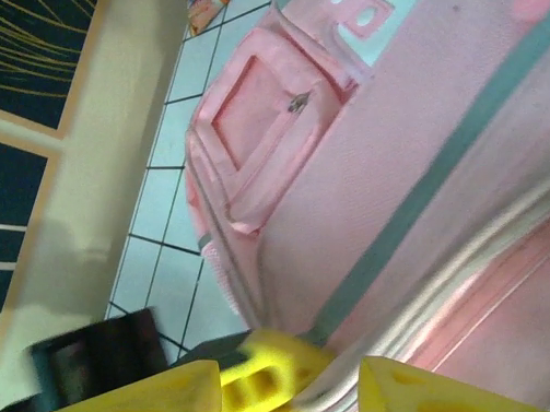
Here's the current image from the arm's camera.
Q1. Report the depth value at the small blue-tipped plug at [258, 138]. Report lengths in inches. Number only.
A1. Small blue-tipped plug not found.

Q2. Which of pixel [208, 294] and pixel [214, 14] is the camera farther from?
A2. pixel [214, 14]

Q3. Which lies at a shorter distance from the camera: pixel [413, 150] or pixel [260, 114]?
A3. pixel [413, 150]

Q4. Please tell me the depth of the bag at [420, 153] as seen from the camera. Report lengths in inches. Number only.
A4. 7.5

